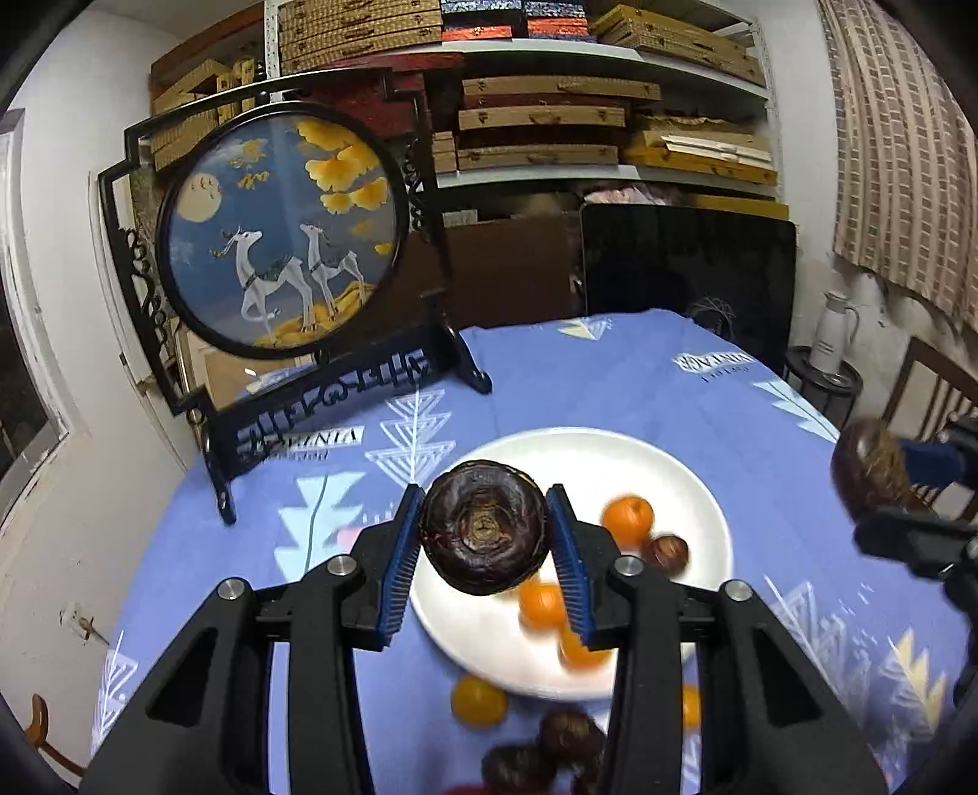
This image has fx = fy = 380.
Which vertical line of a 3x3 composition grid lies closer to the black ornate stand at (x=239, y=434): right or left?
[A] left
[B] right
Answer:
A
Suppose a toy car drives from the black ornate stand at (x=239, y=434) straight to the photo's left side. Does it have to cross the middle of the photo?
[A] no
[B] yes
Answer:
A
